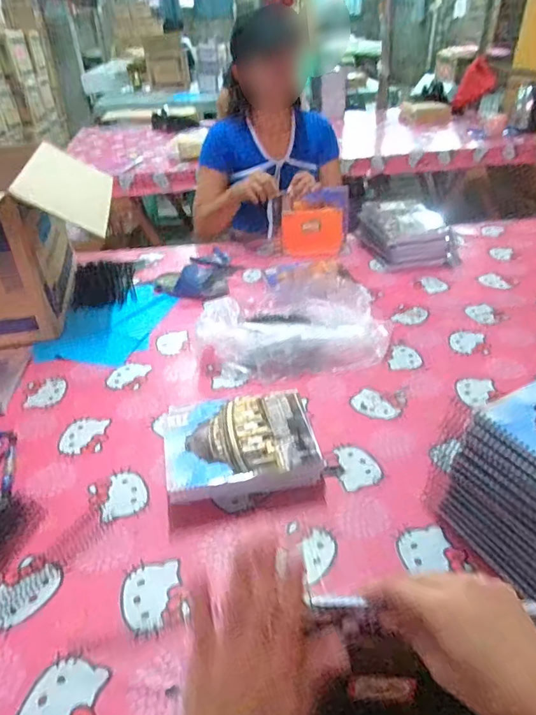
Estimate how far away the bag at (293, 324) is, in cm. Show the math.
Opposite edges: (196, 337), (372, 310)
Real size ≈ 33.2 cm
Apparent size = √((372 - 196)² + (337 - 310)²) = 178 px
Focal length ≈ 490 px
Depth = focal length × real size / apparent size = 490 × 33.2 / 178 = 91.4 cm
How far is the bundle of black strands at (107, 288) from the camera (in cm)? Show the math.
Opposite edges: (74, 285), (133, 285)
Real size ≈ 14.5 cm
Apparent size = 133 - 74 = 59 px
Depth = focal length × real size / apparent size = 490 × 14.5 / 59 = 120.4 cm
